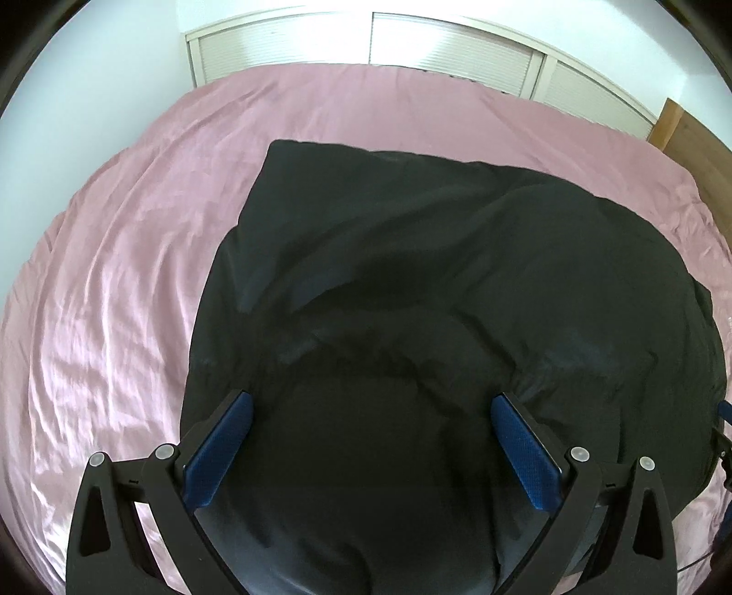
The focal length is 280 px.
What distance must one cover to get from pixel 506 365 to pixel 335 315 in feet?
0.297

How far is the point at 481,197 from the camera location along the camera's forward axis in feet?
0.547

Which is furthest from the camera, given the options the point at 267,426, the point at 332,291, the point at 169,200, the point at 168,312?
the point at 169,200

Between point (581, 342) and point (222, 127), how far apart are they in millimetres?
580

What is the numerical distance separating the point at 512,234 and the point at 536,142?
50.9 centimetres

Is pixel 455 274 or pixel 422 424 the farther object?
pixel 455 274

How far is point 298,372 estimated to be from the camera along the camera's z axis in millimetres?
129

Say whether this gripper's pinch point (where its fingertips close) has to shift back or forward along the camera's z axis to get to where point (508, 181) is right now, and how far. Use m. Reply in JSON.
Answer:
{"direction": "forward", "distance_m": 0.046}

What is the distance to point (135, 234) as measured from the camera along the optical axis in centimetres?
23.8

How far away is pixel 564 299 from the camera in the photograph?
142 mm

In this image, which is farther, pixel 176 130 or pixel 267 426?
pixel 176 130

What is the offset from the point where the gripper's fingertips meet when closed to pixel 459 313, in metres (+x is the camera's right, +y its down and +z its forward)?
(0.046, -0.034, 0.012)

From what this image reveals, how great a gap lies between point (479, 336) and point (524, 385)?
36 millimetres

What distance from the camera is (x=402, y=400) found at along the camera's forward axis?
0.124 metres

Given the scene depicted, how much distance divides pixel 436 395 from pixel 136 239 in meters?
0.343

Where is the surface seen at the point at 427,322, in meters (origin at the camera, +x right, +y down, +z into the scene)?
(0.028, 0.006, 0.140)

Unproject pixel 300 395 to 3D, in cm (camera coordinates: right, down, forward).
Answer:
(-3.2, 3.9, 12.4)

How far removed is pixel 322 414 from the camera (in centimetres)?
12.0

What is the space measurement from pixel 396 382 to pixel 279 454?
0.208ft

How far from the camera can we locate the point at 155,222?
0.252m

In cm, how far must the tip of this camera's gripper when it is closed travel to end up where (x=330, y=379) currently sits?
1.9

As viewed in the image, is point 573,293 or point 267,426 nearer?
point 267,426

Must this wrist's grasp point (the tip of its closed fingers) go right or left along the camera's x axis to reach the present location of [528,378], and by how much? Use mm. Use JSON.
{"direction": "right", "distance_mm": 83}

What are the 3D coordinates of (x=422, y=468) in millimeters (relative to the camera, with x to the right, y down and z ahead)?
(23, 68, 107)

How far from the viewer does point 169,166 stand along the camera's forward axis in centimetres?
30.9

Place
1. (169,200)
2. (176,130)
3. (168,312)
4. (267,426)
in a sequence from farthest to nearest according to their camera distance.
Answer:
(176,130) → (169,200) → (168,312) → (267,426)

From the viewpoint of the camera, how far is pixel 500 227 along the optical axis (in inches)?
6.29
